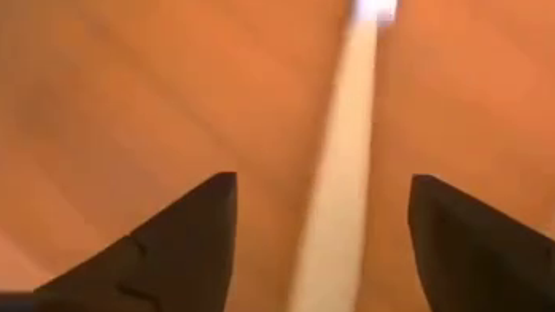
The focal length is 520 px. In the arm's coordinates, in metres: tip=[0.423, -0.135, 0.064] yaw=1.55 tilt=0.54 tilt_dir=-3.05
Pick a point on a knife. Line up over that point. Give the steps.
Knife: at (347, 161)
Where the gripper would land: (328, 196)
Gap right in the image ≈ 0.007 m
Gap up in the image ≈ 0.012 m
Image right, in the arm's axes = (cos(yaw), sin(yaw)) = (cos(1.55), sin(1.55)) = (0.021, 1.000)
Image up, in the arm's axes = (-sin(yaw), cos(yaw)) = (-1.000, 0.021)
Move = gap right × image right + gap up × image up = 0.007 × (0.021, 1.000) + 0.012 × (-1.000, 0.021) = (-0.012, 0.007) m
Target = tip + move = (0.423, -0.135) + (-0.012, 0.007) = (0.411, -0.128) m
Length of the move = √((-0.012)² + 0.007²) = 0.014 m
Lined up before the move (within 0.02 m)? 0.014 < 0.02, so yes
